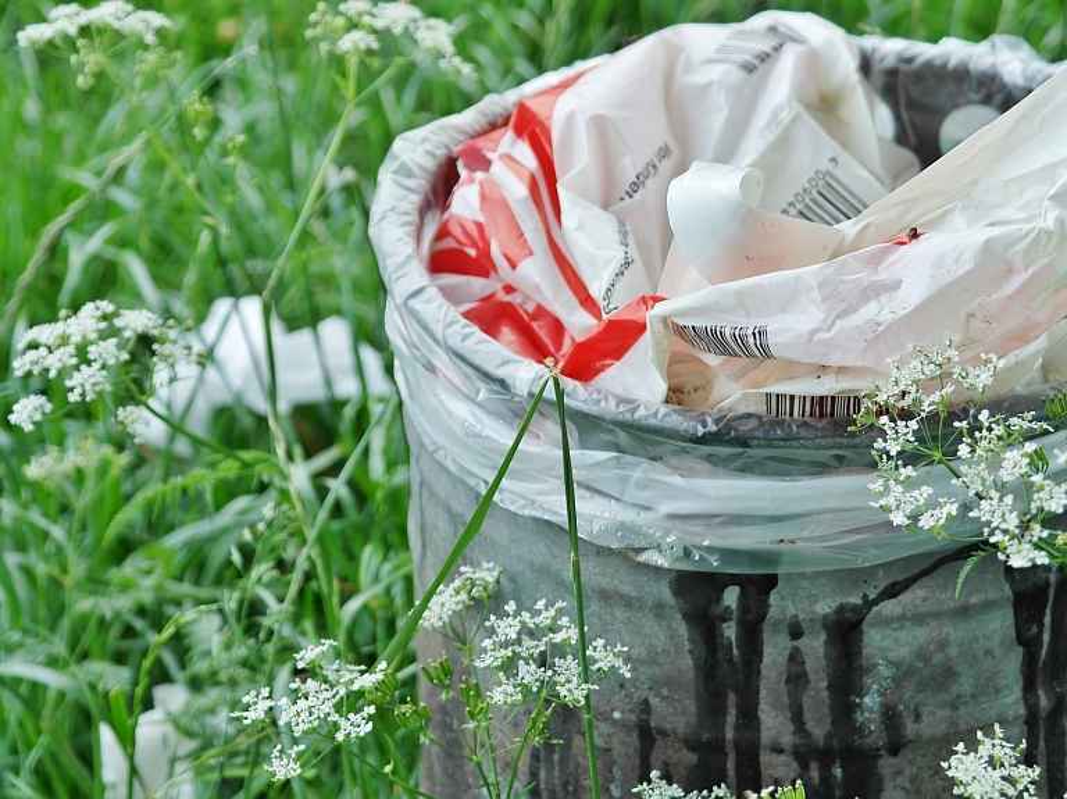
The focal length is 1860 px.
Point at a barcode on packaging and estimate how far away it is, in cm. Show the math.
Pixel: (727, 339)
Edge pixels: (674, 332), (770, 346)
Span in the image = sqrt((770 - 674)^2 + (346 - 332)^2) = 97 px
True span: about 3.8 cm
Depth = focal length * true span / span in the image = 1860 * 3.8 / 97 = 72.9 cm
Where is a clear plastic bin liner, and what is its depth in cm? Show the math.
Pixel: (664, 448)
Edge pixels: (420, 437), (1053, 70)
Span in the image = sqrt((1053 - 420)^2 + (437 - 70)^2) = 732 px
True span: about 29.1 cm
Depth = focal length * true span / span in the image = 1860 * 29.1 / 732 = 73.9 cm
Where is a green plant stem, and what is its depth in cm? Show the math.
Pixel: (459, 545)
Edge pixels: (386, 667), (550, 378)
Span in the image = sqrt((550 - 386)^2 + (667 - 378)^2) = 332 px
True span: about 12.3 cm
Depth = focal length * true span / span in the image = 1860 * 12.3 / 332 = 68.9 cm
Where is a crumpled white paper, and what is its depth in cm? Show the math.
Pixel: (249, 368)
Edge pixels: (157, 391), (374, 349)
Span in the image = sqrt((374 - 157)^2 + (391 - 349)^2) = 221 px
True span: about 14.3 cm
Depth = focal length * true span / span in the image = 1860 * 14.3 / 221 = 120.4 cm
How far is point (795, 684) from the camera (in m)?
0.75
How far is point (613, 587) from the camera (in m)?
0.76
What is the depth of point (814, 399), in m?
0.74
